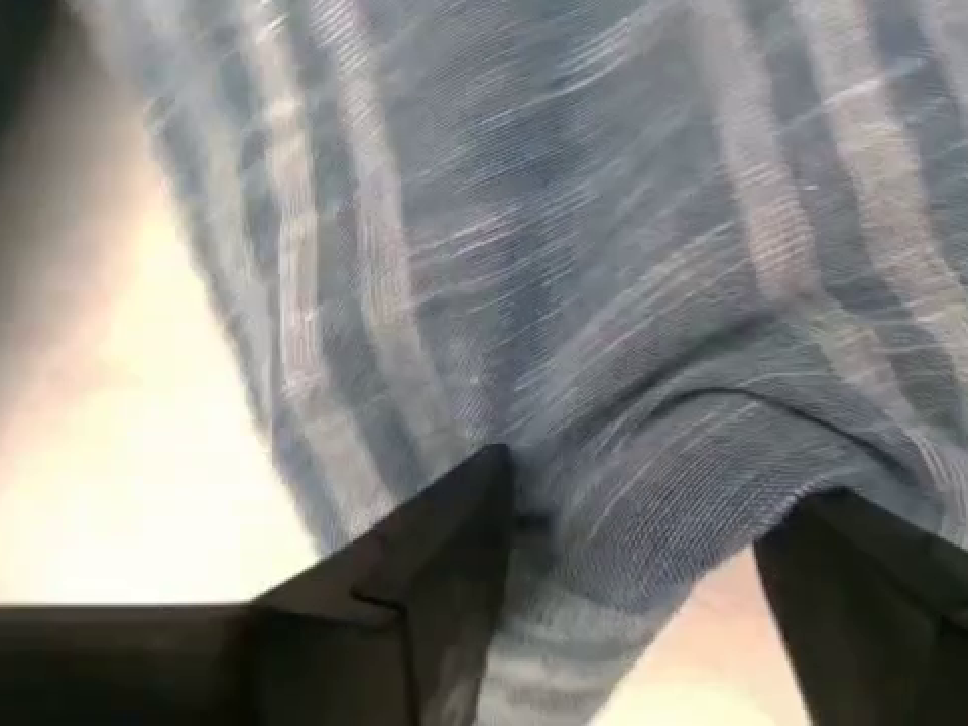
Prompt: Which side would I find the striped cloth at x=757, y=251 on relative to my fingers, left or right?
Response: right

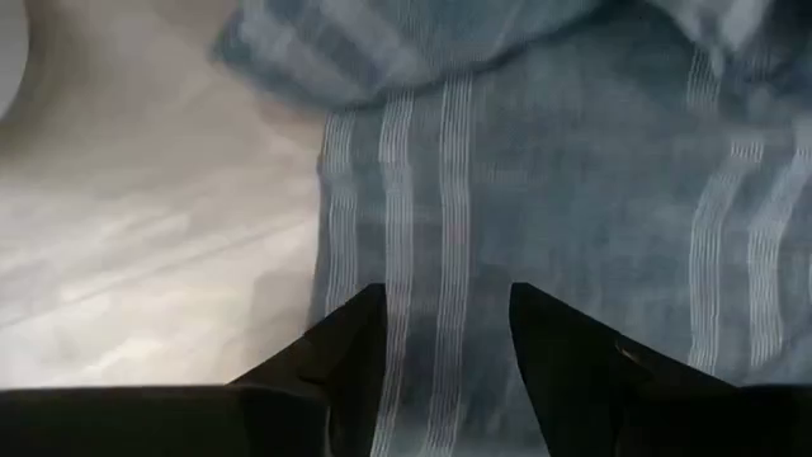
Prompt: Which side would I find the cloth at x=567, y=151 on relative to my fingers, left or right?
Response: right

